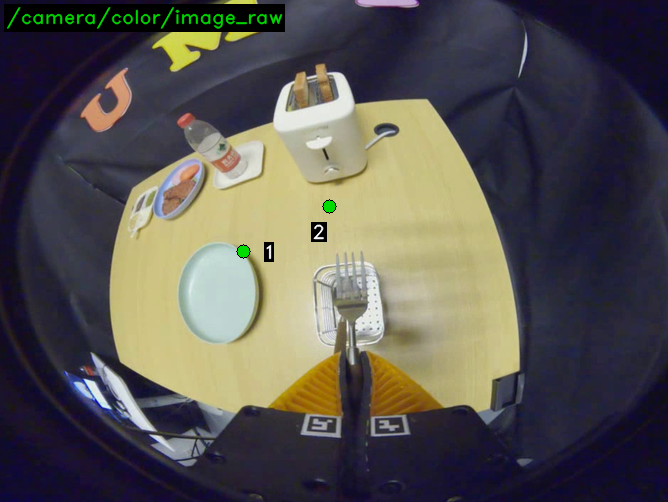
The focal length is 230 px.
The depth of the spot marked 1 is 0.419 metres.
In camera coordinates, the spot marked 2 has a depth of 0.411 metres.
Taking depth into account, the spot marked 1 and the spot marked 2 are 0.191 metres apart.
